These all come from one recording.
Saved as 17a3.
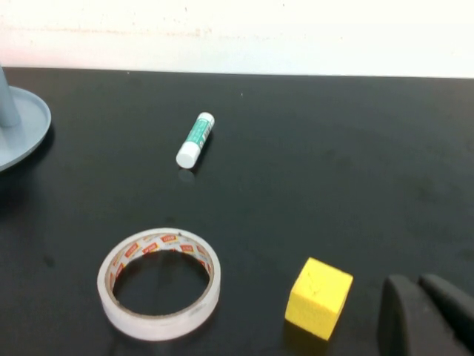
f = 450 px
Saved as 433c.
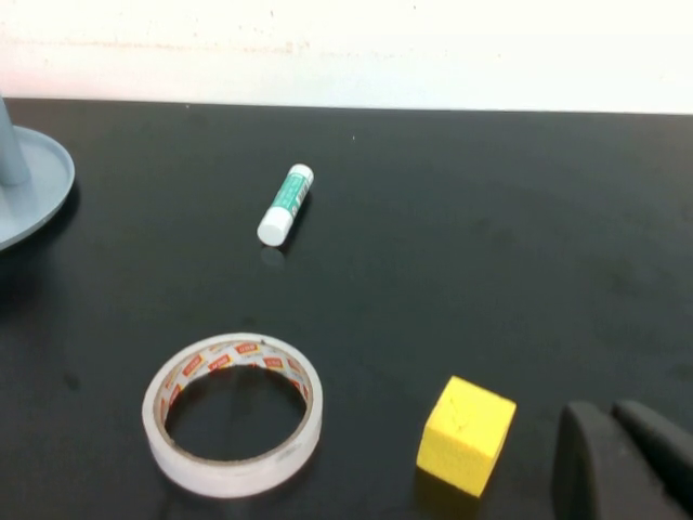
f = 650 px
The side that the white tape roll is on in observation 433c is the left.
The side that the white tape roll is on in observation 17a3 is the left.
